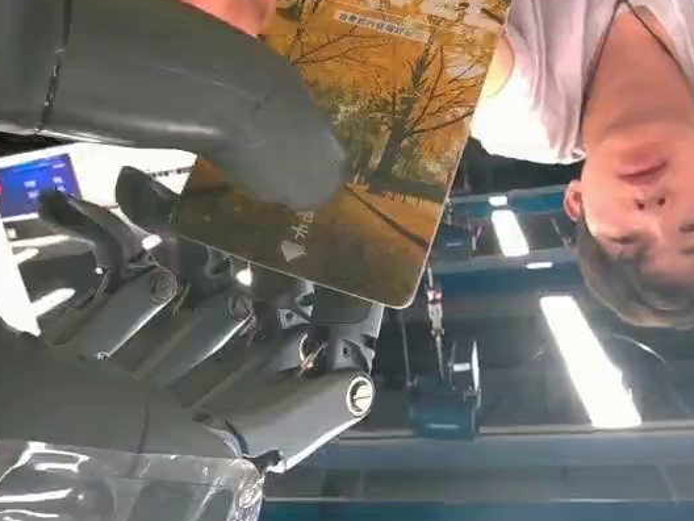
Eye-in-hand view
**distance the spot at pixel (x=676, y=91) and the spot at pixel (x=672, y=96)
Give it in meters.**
0.01 m

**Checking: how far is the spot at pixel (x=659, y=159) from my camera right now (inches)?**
21 in

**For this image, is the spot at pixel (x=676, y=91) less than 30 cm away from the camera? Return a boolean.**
false

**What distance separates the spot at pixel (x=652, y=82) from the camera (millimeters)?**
558 mm

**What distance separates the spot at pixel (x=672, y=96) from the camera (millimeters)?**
549 mm

